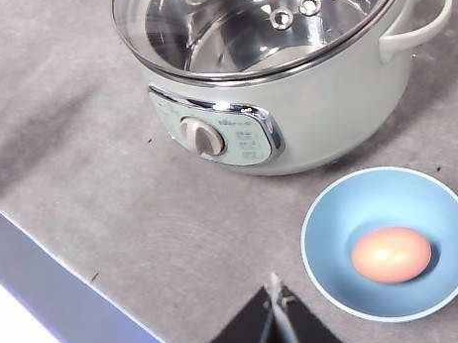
Question: Compared to 4 cm, is the egg wider? (Y/N)
Answer: Y

Question: How far is the egg at pixel 390,255 away from the lid at pixel 200,27?
Answer: 28.4 cm

Question: Which has the larger distance to the camera, the egg or the lid?
Answer: The lid

